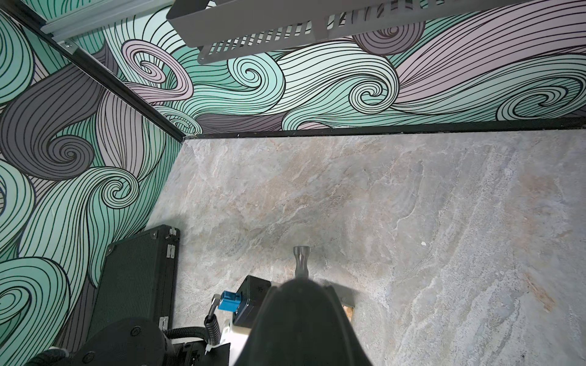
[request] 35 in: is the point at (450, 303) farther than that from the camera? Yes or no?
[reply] No
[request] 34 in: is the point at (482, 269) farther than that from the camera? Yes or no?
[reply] No
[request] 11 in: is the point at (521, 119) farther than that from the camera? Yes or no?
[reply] Yes
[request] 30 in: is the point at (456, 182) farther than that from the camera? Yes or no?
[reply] No
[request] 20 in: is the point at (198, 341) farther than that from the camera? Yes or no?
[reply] No
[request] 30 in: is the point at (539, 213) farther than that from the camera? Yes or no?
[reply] No
